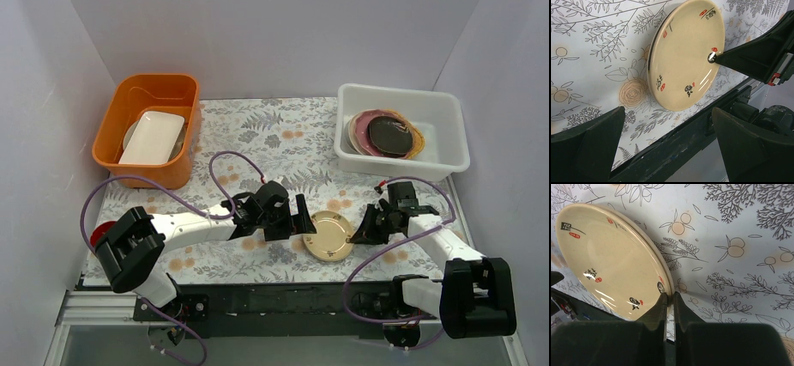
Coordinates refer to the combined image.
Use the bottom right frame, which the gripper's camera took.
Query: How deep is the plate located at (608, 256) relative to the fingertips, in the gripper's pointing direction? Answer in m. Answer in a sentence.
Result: Projected onto the approach axis, the distance from the fingertips to the plate located at (608, 256) comes to 0.054 m.
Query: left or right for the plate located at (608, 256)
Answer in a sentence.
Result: Measured against the claw, the plate located at (608, 256) lies left.
